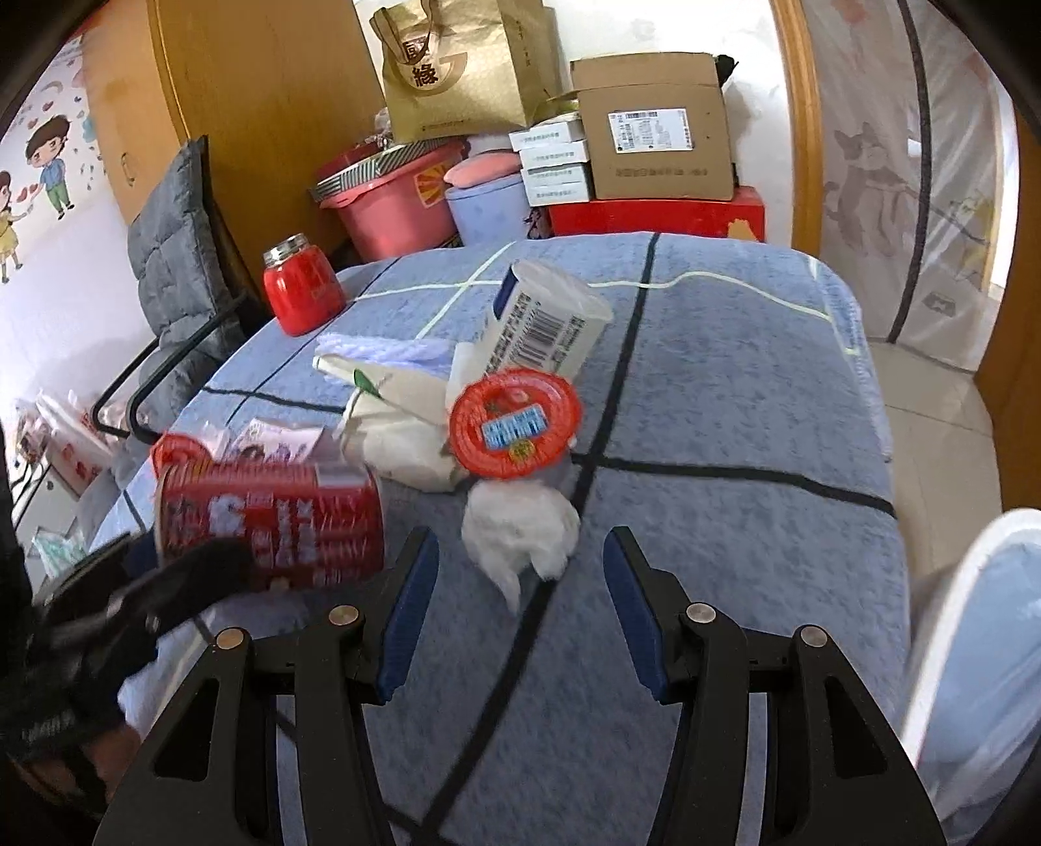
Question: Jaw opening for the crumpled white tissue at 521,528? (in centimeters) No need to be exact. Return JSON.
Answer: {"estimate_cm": 4}

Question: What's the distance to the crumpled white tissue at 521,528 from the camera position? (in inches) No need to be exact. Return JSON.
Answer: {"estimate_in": 5}

